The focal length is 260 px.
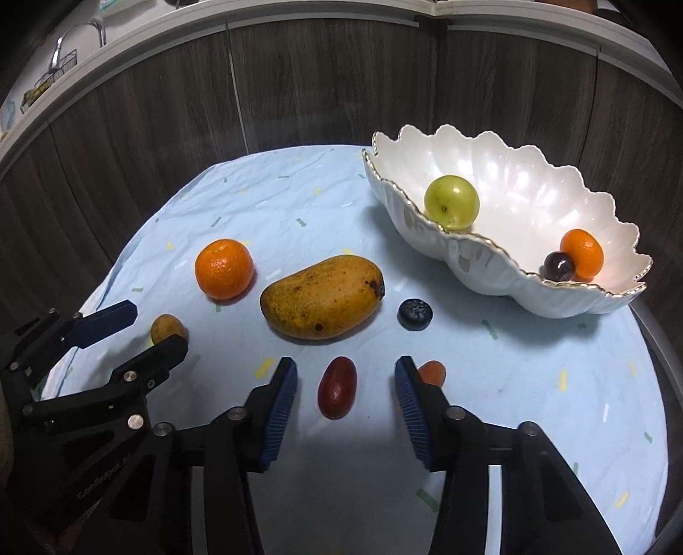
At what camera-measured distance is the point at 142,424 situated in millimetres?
67

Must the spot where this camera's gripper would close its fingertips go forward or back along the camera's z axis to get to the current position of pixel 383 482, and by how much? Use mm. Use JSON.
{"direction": "back", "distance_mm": 29}

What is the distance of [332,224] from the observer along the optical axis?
0.773 feet

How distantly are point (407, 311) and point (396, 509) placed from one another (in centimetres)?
11.3

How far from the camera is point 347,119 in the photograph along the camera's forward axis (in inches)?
18.28

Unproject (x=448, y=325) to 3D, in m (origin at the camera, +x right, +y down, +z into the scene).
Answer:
(0.066, 0.020, 0.159)

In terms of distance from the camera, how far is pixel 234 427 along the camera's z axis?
0.233ft

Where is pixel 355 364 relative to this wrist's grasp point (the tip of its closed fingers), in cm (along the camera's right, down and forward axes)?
(0.5, 0.4, 1.6)

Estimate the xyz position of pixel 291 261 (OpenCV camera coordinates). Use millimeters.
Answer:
(-43, -25, 206)

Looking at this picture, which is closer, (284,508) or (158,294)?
(284,508)

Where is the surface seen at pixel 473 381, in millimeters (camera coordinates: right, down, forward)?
(73, 50, 132)

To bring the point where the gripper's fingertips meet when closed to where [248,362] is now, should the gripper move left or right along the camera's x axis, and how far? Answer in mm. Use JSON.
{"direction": "left", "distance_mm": 60}

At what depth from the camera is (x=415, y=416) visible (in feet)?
0.286

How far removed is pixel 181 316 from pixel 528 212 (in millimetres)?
361

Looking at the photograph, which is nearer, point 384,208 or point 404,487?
point 404,487

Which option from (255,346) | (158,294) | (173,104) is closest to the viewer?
(255,346)

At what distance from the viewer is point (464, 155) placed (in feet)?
0.888

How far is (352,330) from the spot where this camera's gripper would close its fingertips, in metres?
0.035

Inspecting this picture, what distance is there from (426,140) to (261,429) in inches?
12.42

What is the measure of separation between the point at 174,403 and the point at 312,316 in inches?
4.11

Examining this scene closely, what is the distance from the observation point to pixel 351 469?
106mm

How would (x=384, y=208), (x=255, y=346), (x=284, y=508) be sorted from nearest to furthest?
(x=284, y=508)
(x=255, y=346)
(x=384, y=208)

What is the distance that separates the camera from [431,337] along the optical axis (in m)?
0.155

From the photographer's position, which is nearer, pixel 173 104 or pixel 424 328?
pixel 424 328

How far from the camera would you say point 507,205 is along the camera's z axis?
0.249 metres

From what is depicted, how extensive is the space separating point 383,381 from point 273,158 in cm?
37.2

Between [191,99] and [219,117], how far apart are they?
71 millimetres
